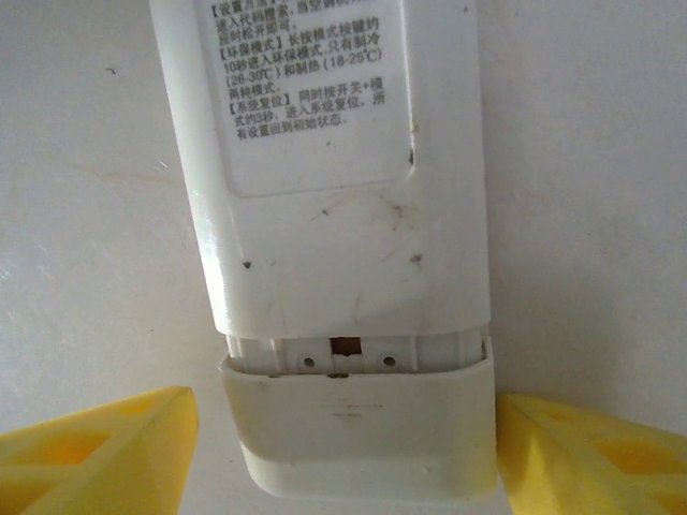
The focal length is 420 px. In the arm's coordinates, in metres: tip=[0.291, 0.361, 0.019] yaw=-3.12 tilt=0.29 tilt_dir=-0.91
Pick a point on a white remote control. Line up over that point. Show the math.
White remote control: at (333, 215)
Where the gripper would land: (347, 408)
Gap right in the image ≈ -0.001 m
Gap up in the image ≈ 0.045 m
Image right, in the arm's axes = (cos(yaw), sin(yaw)) = (cos(-3.12), sin(-3.12)) = (-1.000, -0.022)
Image up, in the arm's axes = (-sin(yaw), cos(yaw)) = (0.022, -1.000)
Move = gap right × image right + gap up × image up = -0.001 × (-1.000, -0.022) + 0.045 × (0.022, -1.000) = (0.002, -0.045) m
Goal = tip + move = (0.291, 0.361) + (0.002, -0.045) = (0.293, 0.316) m
Length of the move = √(0.002² + (-0.045)²) = 0.045 m
Lined up before the move (within 0.02 m)? 0.045 ≥ 0.02, so no
